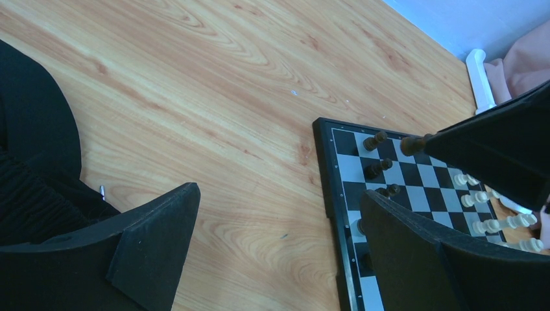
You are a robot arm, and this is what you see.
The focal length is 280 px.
ok so point (33, 174) and point (422, 218), which one is further away from the camera in this shot
Answer in a sentence.
=> I think point (33, 174).
Find how much deeper point (141, 115) is than point (169, 215) in this image. Roughly is fine. Tell me briefly.
=> 5 inches farther.
is point (526, 61) behind point (260, 283) depth-wise
=> Yes.
depth of point (109, 76)
Roughly is fine. Tell me briefly.
=> 10 inches from the camera.
Estimate how far point (422, 218) lies from point (260, 283) in the physical scene. Roughly is fine. Answer in a sentence.
=> It's about 7 inches.
How far is point (141, 115) from point (526, 61)? Roughly is fine. Tell me briefly.
=> 27 inches
